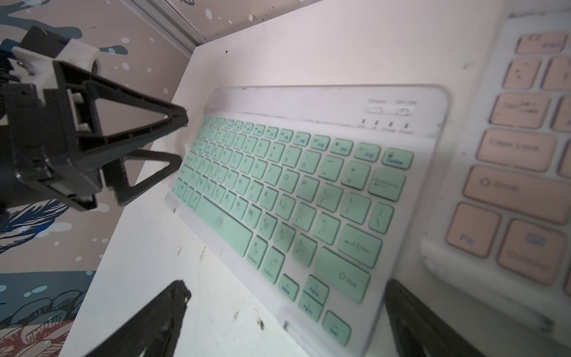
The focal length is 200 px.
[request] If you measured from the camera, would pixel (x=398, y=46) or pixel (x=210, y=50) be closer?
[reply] Pixel (x=398, y=46).
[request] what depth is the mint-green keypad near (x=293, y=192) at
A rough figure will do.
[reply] Approximately 15 cm.
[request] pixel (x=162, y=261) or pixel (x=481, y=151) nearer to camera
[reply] Pixel (x=481, y=151).
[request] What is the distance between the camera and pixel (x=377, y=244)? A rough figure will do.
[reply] Approximately 11 cm.
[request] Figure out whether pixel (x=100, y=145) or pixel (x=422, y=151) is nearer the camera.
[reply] Pixel (x=422, y=151).
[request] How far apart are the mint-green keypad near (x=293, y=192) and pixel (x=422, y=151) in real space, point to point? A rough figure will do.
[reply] Approximately 8 cm.
